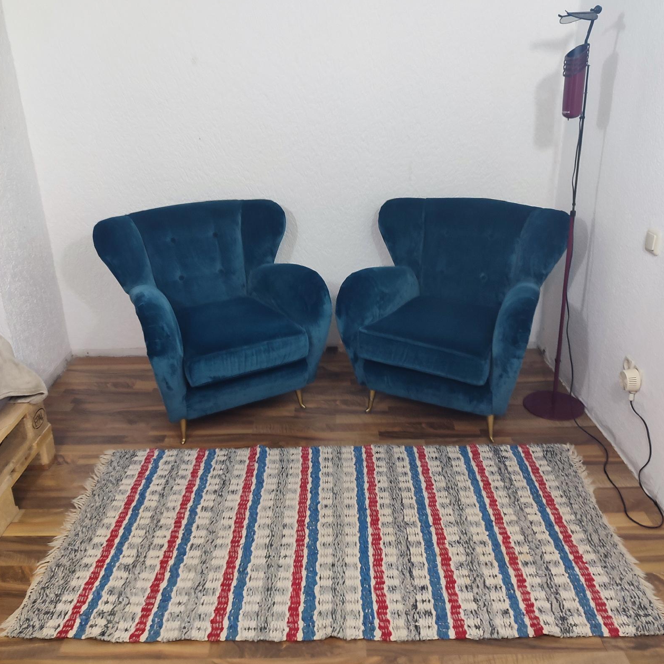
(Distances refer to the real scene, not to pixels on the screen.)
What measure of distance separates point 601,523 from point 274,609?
43.8 inches

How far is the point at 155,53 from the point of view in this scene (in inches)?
119

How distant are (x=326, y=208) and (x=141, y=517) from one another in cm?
175

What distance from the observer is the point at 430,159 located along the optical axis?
126 inches

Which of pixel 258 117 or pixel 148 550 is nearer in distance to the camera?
pixel 148 550

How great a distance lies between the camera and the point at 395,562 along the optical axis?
2.03m

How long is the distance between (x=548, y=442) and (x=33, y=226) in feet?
8.33

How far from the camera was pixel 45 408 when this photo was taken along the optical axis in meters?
2.96

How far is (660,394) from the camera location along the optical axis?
2.26m

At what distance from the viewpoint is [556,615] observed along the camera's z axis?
6.00ft

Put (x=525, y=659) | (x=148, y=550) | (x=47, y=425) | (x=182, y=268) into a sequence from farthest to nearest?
(x=182, y=268) > (x=47, y=425) > (x=148, y=550) > (x=525, y=659)

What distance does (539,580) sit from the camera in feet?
6.38

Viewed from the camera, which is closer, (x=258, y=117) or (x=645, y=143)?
(x=645, y=143)

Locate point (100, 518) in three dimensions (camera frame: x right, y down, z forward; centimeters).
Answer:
(-80, 64, 226)

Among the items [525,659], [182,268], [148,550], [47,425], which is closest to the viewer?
[525,659]

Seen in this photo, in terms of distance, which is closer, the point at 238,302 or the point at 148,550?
the point at 148,550

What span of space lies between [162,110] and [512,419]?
7.06ft

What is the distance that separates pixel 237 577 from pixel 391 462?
30.9 inches

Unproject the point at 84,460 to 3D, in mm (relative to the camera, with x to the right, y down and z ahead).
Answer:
(-984, 510, 2602)

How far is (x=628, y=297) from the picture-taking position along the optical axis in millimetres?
2488

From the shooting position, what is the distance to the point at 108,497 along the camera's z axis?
93.4 inches

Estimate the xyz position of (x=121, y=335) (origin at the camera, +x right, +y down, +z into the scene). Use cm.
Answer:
(-113, 2, 352)

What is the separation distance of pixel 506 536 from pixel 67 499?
5.08 ft
